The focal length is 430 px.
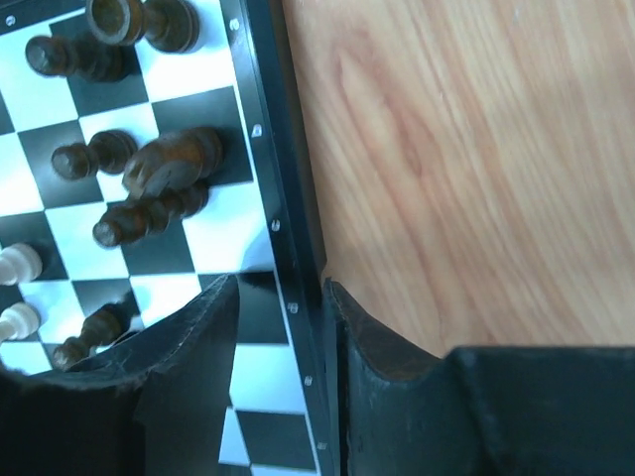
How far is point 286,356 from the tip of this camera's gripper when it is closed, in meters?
0.032

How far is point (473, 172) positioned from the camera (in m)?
0.139

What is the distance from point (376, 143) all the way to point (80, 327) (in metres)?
0.151

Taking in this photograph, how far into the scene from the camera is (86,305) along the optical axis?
0.591 feet

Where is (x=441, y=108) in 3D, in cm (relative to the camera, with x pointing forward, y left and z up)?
(13.5, -3.8, 4.0)

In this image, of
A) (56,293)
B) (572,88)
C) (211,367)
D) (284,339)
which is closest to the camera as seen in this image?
(211,367)

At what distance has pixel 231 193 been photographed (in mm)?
145

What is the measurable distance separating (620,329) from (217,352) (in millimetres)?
131

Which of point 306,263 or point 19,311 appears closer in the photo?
point 306,263

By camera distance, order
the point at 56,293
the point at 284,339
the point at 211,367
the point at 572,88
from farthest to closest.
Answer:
the point at 56,293 → the point at 284,339 → the point at 572,88 → the point at 211,367

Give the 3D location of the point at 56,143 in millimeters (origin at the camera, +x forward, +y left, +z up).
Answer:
(156, 100, 36)

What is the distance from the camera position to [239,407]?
17.9cm

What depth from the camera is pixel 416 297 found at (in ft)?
0.523

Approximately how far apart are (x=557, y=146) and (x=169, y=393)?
0.413ft

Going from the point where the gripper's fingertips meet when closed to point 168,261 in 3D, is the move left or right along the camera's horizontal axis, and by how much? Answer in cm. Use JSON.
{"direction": "left", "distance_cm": 4.4}

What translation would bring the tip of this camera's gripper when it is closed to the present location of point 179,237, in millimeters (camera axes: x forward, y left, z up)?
(8, 38, 17)

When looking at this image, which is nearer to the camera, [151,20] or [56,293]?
[151,20]

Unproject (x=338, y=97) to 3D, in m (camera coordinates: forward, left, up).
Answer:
(0.141, -0.007, 0.046)

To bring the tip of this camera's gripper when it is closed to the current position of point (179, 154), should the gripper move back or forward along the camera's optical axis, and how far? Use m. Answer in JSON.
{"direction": "back", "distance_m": 0.029}

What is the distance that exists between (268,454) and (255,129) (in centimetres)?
13.7

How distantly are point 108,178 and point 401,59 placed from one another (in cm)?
11.2

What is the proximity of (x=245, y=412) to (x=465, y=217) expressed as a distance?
0.388 ft

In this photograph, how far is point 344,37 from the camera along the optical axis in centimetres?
13.4

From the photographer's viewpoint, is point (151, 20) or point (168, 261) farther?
point (168, 261)

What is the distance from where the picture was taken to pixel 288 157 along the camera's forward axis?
0.137 metres

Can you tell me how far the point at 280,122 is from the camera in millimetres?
134

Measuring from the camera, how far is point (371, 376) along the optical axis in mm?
63
